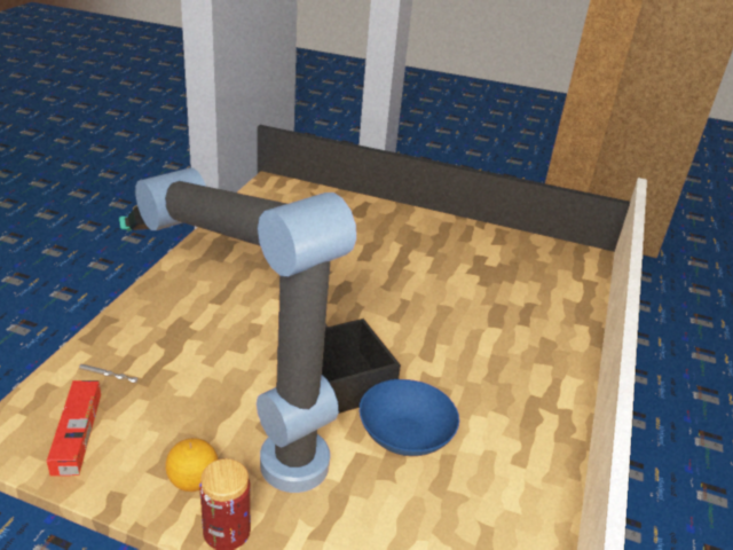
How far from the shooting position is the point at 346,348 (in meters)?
1.42

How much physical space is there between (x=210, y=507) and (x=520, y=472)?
530 millimetres

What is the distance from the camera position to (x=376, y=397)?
129.4 cm

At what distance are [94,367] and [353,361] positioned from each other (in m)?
0.49

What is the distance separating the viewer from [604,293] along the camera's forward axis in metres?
1.69

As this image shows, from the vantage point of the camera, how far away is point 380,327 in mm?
1520

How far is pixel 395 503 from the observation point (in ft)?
3.76

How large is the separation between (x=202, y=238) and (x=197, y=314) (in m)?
0.31

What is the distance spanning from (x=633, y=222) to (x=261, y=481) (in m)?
0.96

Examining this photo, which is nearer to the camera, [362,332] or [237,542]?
[237,542]

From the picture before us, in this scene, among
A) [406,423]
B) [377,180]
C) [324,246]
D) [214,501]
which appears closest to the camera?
[324,246]

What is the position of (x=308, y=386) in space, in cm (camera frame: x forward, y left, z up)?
(104.9, 8.5, -16.3)

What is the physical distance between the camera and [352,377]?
126.4 centimetres

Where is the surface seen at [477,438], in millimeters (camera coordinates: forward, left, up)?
(1279, -194, -287)

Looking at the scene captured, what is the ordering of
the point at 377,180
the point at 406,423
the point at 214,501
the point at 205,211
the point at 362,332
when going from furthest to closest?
the point at 377,180
the point at 362,332
the point at 406,423
the point at 205,211
the point at 214,501

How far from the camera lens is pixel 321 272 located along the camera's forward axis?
0.94 meters

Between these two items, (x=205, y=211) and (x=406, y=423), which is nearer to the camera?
(x=205, y=211)

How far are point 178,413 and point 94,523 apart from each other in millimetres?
246

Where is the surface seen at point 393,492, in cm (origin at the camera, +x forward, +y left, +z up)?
(116.4, -4.3, -35.0)

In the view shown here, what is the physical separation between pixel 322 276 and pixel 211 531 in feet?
1.33

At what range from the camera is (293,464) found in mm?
1138

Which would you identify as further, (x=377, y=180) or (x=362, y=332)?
(x=377, y=180)

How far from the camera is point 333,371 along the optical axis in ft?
4.55
